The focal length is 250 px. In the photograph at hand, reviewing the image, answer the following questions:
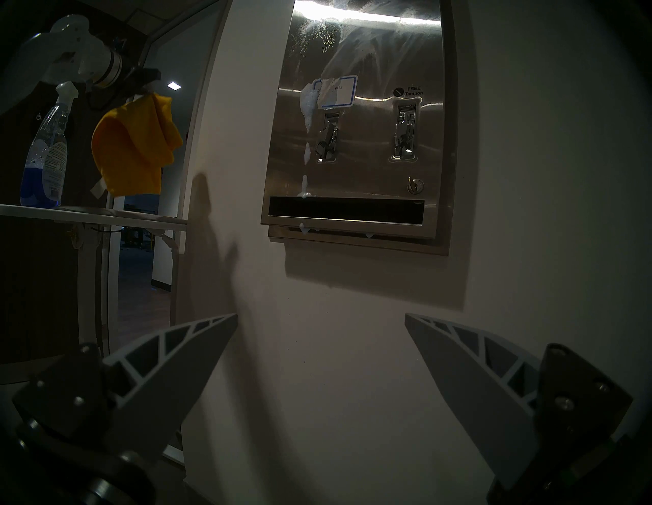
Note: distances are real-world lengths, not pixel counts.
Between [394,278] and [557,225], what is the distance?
0.252 metres

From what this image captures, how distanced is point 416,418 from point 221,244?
523 millimetres

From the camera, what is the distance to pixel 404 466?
0.365 meters

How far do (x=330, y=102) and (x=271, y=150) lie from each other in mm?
138

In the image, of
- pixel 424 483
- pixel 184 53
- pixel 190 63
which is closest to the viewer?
pixel 424 483

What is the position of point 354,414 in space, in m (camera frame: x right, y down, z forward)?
(0.058, 0.290, 0.411)

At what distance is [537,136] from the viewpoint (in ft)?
1.022

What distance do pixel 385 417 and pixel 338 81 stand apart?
22.66 inches

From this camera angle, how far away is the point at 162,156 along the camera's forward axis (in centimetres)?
51.6

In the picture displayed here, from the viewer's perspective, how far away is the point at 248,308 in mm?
528

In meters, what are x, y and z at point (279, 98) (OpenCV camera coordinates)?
(-0.081, -0.292, 0.452)

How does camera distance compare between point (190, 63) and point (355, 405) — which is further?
point (190, 63)

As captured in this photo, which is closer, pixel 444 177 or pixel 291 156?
pixel 444 177

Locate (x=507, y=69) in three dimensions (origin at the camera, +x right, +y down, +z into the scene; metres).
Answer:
(0.304, -0.297, 0.326)

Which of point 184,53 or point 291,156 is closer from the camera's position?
point 291,156

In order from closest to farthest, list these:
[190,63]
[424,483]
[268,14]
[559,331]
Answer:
[559,331], [424,483], [268,14], [190,63]

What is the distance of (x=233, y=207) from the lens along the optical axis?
1.832ft

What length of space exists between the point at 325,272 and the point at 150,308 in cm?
303.2

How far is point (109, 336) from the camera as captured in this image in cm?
152.2

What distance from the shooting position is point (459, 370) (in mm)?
74

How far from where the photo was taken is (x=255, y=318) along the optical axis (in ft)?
1.699

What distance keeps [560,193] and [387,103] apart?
0.291 m

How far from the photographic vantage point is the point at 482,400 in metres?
0.062
